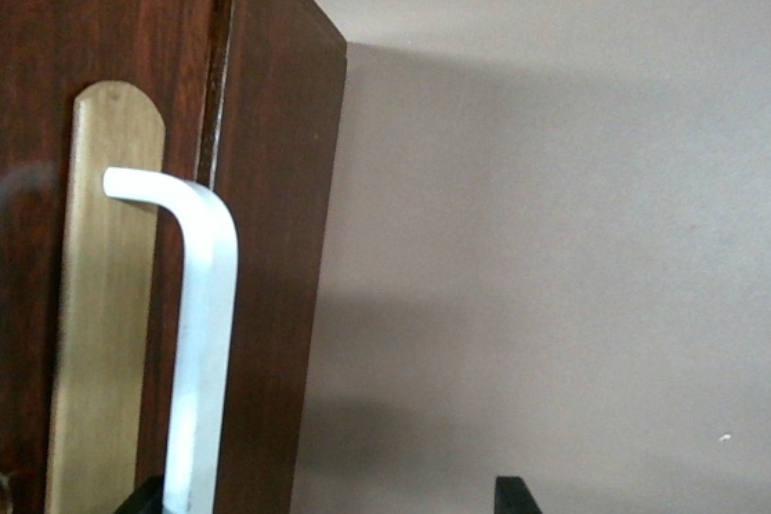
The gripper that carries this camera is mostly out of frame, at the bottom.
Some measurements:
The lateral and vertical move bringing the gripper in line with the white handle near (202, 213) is 2.9 centimeters left and 8.6 centimeters up.
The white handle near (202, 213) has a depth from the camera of 12.5 centimeters.
